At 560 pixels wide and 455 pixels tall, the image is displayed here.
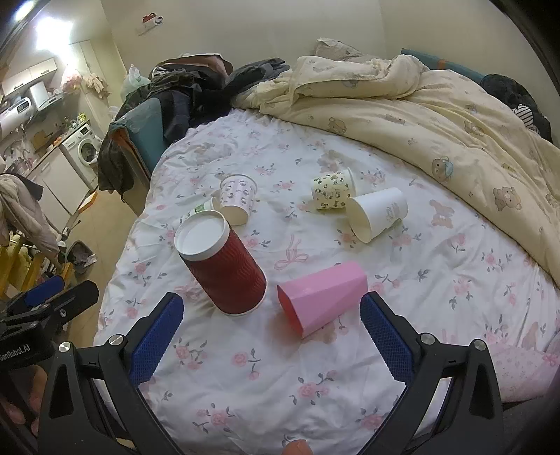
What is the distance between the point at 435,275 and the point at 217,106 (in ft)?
3.467

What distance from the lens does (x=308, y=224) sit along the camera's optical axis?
1.137 feet

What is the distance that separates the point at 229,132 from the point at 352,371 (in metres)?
0.708

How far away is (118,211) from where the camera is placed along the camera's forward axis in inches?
57.95

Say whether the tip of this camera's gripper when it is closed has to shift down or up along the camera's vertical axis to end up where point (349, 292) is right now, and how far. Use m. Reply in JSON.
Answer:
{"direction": "down", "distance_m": 0.029}

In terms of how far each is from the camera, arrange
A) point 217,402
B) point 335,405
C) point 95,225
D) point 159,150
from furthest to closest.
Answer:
point 95,225
point 159,150
point 217,402
point 335,405

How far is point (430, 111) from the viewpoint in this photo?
41.2 cm

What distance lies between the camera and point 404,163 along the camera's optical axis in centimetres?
38.5

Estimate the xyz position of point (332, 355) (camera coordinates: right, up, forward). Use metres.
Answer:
(0.068, -0.137, 0.208)

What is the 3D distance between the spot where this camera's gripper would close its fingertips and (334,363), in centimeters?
14.6

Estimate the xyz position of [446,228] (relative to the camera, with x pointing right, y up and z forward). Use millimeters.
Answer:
(282, 7, 265)

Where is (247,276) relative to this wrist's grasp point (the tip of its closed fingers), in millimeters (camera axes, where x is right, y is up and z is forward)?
(-28, -13, 112)

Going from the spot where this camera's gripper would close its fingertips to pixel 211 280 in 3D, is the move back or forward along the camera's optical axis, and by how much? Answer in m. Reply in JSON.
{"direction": "forward", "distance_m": 0.088}

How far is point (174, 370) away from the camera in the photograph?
0.218 meters

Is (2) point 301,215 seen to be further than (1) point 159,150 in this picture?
No

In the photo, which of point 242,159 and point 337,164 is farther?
point 242,159

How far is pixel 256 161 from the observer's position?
1.654 feet

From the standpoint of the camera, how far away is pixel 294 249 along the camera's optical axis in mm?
322

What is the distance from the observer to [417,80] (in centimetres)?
46.9

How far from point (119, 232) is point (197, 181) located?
1.221m

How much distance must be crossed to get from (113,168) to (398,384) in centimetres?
108.8

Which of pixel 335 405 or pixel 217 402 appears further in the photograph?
pixel 217 402

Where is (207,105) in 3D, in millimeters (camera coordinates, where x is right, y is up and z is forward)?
(-304, 605, 867)

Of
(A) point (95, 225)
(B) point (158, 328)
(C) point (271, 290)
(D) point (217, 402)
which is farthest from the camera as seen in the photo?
(A) point (95, 225)

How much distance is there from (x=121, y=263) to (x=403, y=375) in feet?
1.407

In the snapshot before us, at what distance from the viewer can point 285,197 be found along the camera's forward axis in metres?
0.401

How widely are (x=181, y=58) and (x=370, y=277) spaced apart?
59.56 inches
